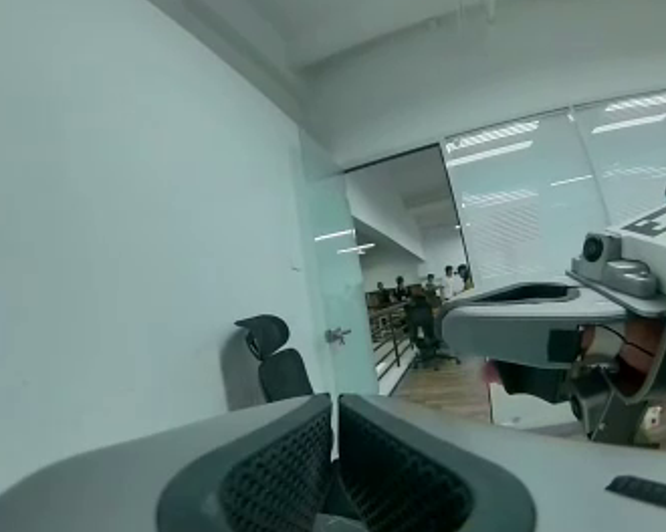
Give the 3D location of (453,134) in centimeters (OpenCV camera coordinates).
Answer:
(90.3, -98.8, 208.3)

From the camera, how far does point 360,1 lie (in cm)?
196.8

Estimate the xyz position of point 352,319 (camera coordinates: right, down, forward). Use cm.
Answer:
(13.7, 38.4, 215.4)

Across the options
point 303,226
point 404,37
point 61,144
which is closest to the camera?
point 61,144

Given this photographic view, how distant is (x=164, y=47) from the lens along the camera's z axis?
1.005 m

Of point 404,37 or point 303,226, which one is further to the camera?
point 404,37

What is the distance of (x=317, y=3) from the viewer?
1967 millimetres

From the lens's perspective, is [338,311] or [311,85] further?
[311,85]

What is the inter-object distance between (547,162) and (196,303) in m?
2.335

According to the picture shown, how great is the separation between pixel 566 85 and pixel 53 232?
2918 millimetres

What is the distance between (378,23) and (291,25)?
0.730 m

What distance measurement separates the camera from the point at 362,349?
223.1 centimetres

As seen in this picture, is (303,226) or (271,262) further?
(303,226)

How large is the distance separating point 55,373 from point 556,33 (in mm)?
3328

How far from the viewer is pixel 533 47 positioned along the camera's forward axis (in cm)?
174.6

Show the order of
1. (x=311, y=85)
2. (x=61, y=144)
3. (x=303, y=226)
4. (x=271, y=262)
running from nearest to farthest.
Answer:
(x=61, y=144) < (x=271, y=262) < (x=303, y=226) < (x=311, y=85)

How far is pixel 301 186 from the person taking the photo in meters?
1.917

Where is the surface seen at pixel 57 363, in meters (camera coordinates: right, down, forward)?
(-0.695, 0.254, 0.595)

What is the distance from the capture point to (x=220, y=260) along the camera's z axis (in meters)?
1.201

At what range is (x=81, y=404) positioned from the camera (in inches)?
24.76

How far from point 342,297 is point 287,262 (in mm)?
589

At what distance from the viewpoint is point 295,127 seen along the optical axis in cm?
198.7

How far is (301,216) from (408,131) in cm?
115.2
